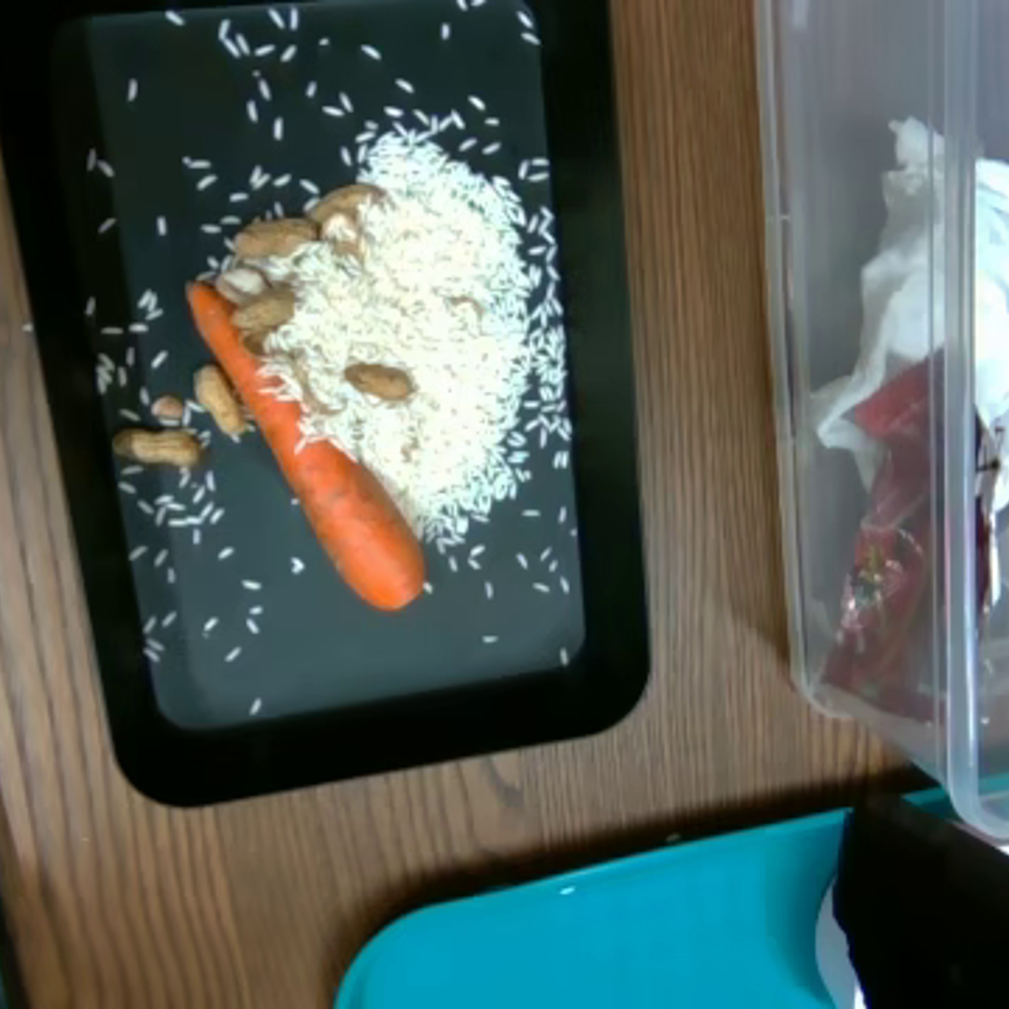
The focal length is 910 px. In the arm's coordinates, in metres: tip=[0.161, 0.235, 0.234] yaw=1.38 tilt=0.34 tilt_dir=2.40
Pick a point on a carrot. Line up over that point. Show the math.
Carrot: at (365, 536)
Spot straight below the gripper: (287, 493)
Offset right in the picture: about 0.026 m
Offset up in the picture: about -0.012 m
Picture right, in the arm's axes = (cos(yaw), sin(yaw)) = (cos(1.38), sin(1.38)) = (0.190, 0.982)
Picture up, in the arm's axes = (-sin(yaw), cos(yaw)) = (-0.982, 0.190)
Move = offset right * picture right + offset up * picture up = 0.026 * (0.190, 0.982) + (-0.012) * (-0.982, 0.190) = (0.017, 0.023) m
New position = tip + move = (0.161, 0.235) + (0.017, 0.023) = (0.178, 0.258) m
Distance to move = sqrt(0.017^2 + 0.023^2) = 0.029 m
Lined up before the move (within 0.02 m)? 0.029 >= 0.02, so no
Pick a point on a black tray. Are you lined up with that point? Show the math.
Black tray: at (360, 690)
Spot straight below the gripper: (287, 493)
Offset right in the picture: about 0.026 m
Offset up in the picture: about -0.076 m
Picture right, in the arm's axes = (cos(yaw), sin(yaw)) = (cos(1.38), sin(1.38)) = (0.190, 0.982)
Picture up, in the arm's axes = (-sin(yaw), cos(yaw)) = (-0.982, 0.190)
Move = offset right * picture right + offset up * picture up = 0.026 * (0.190, 0.982) + (-0.076) * (-0.982, 0.190) = (0.080, 0.011) m
New position = tip + move = (0.161, 0.235) + (0.080, 0.011) = (0.241, 0.246) m
Distance to move = sqrt(0.080^2 + 0.011^2) = 0.081 m
Lined up (within 0.02 m)? 0.081 >= 0.02, so no
